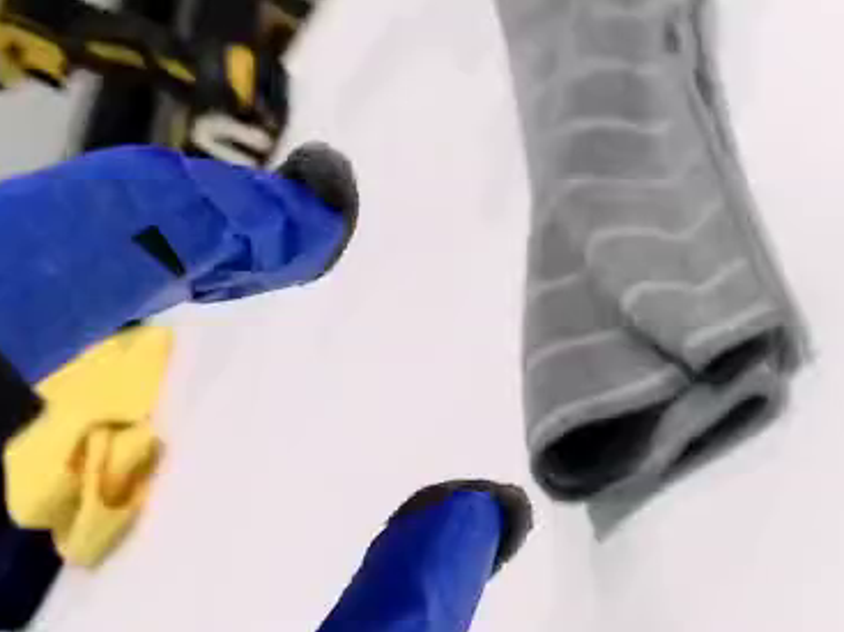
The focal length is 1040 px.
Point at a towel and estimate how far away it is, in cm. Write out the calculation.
Location: (81, 467)
Edges: (46, 530), (151, 328)
Apparent size = √((151 - 46)² + (530 - 328)²) = 228 px
True size ≈ 11.2 cm
Depth = focal length · true size / apparent size = 1040 · 11.2 / 228 = 51.1 cm
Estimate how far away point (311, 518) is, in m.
0.373
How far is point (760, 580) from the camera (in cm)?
23.6
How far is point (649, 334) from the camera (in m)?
0.235
